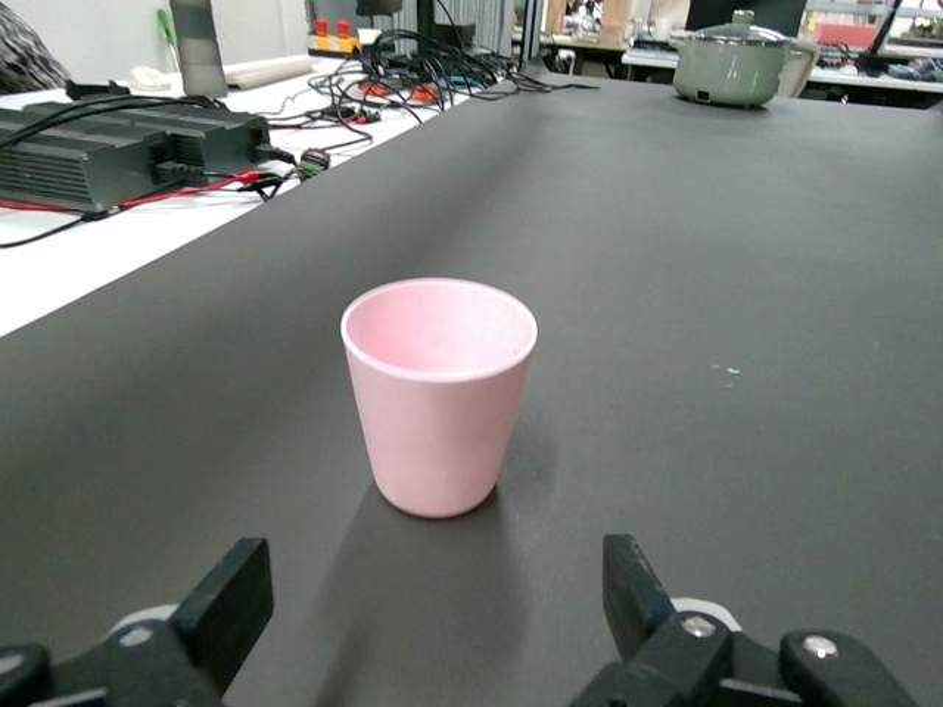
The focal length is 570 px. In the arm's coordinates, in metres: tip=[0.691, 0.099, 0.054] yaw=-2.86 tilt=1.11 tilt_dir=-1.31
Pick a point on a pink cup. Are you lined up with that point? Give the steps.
Pink cup: at (436, 346)
Going straight down, the gripper lands at: (440, 671)
Error right in the image ~ -0.008 m
Error up in the image ~ 0.120 m
Image right, in the arm's axes = (cos(yaw), sin(yaw)) = (cos(-2.86), sin(-2.86)) = (-0.961, -0.278)
Image up, in the arm's axes = (-sin(yaw), cos(yaw)) = (0.278, -0.961)
Move = error right * image right + error up * image up = -0.008 * (-0.961, -0.278) + 0.120 * (0.278, -0.961) = (0.041, -0.113) m
Target = tip + move = (0.691, 0.099) + (0.041, -0.113) = (0.732, -0.014) m
Distance to move = sqrt(0.041**2 + (-0.113)**2) = 0.120 m
Lined up (within 0.02 m)? 0.120 >= 0.02, so no
